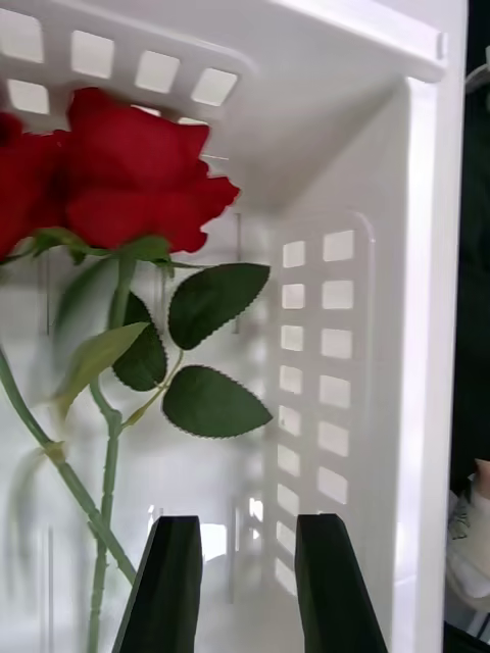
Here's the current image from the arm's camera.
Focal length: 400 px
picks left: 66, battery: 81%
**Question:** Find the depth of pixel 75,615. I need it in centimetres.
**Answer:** Around 22 centimeters.

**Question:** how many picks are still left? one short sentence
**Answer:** There are 66 picks left.

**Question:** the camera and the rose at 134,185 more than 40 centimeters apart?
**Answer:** Nope

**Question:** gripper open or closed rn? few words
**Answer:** Open, jaws apart

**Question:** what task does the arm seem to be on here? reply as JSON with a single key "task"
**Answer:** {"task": "picking up or placing artificial flowers in a white plastic basket"}

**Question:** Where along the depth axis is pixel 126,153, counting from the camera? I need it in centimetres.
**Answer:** I'd estimate 15 centimeters.

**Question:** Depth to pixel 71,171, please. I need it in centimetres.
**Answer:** It's 15 centimeters away.

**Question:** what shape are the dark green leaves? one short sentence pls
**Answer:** They're oval with a pointed tip and finely toothed edges.

